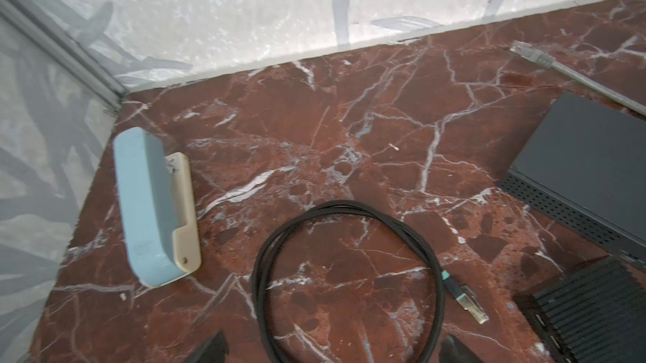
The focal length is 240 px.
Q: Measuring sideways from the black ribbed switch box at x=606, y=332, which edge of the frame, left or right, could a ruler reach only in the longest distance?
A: Left.
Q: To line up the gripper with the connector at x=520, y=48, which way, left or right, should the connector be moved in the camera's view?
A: Left.
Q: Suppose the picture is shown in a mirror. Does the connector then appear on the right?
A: No.
